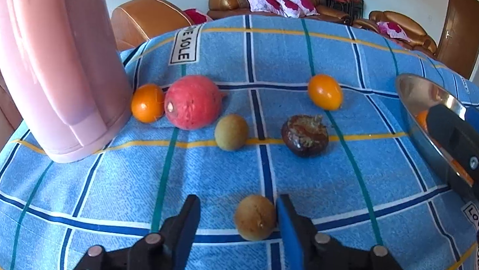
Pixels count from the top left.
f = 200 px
Would a negative result for the width of the brown fruit at (255, 216) minus the width of the red fruit at (192, 102) indicate a calculation mistake? Answer: no
False or true: the brown fruit at (255, 216) is not larger than the red fruit at (192, 102) in real life? Answer: true
